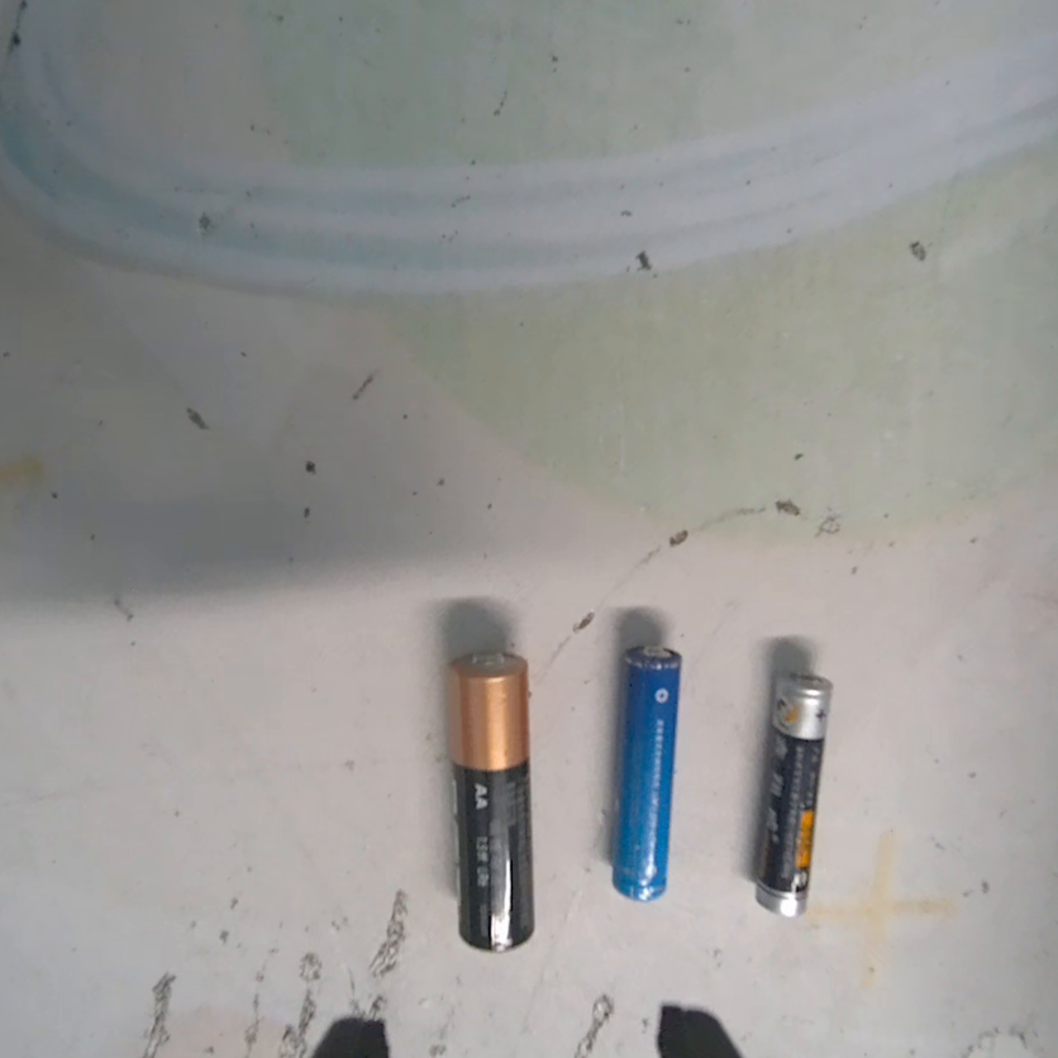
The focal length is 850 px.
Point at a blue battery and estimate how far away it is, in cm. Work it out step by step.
Position in the image: (653, 667)
Endpoints: (639, 900), (653, 647)
Size in pixels = √((653 - 639)² + (900 - 647)²) = 253 px
Actual size ≈ 4.5 cm
Depth = focal length × actual size / size in pixels = 850 × 4.5 / 253 = 15.1 cm
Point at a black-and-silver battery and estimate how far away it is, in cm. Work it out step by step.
Position in the image: (805, 694)
Endpoints: (777, 913), (804, 675)
Size in pixels = √((804 - 777)² + (913 - 675)²) = 240 px
Actual size ≈ 4.3 cm
Depth = focal length × actual size / size in pixels = 850 × 4.3 / 240 = 15.2 cm
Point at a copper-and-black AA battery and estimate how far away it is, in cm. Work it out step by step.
Position in the image: (492, 677)
Endpoints: (487, 653), (496, 949)
Size in pixels = √((496 - 487)² + (949 - 653)²) = 296 px
Actual size ≈ 5.0 cm
Depth = focal length × actual size / size in pixels = 850 × 5.0 / 296 = 14.4 cm
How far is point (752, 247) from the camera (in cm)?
14.9
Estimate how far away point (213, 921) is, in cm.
15.7
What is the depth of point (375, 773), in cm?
15.6
